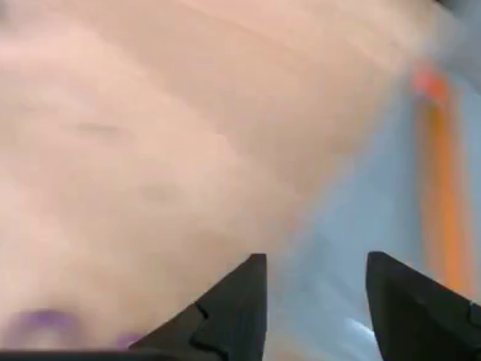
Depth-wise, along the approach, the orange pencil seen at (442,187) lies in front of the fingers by 13.8 centimeters.
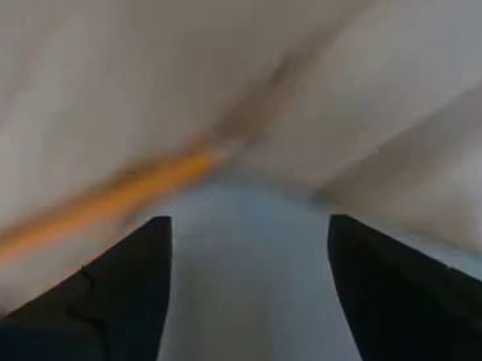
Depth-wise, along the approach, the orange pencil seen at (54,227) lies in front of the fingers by 3.6 centimeters.
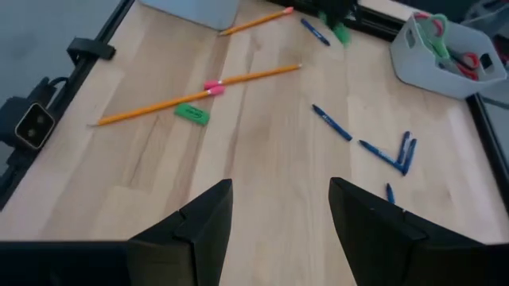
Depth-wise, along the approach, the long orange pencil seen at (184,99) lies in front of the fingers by 28.7 centimeters.
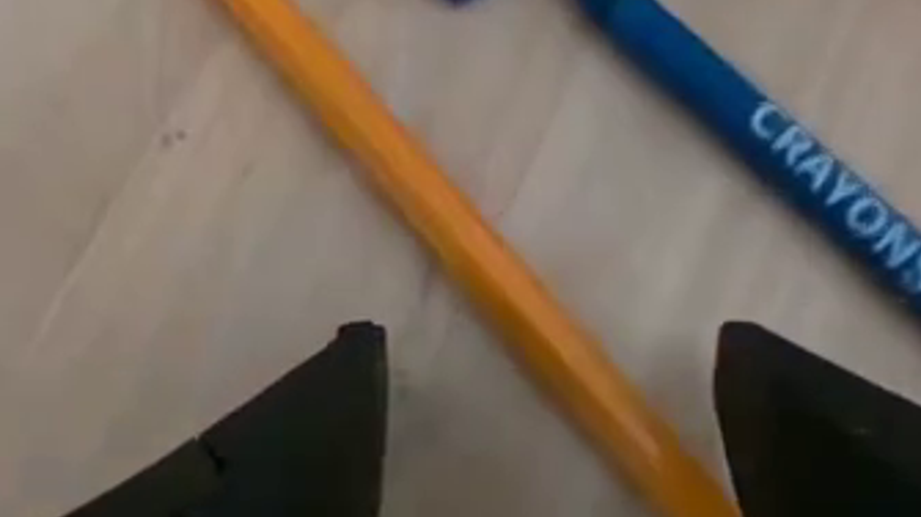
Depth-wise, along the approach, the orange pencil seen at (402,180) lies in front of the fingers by 1.7 centimeters.
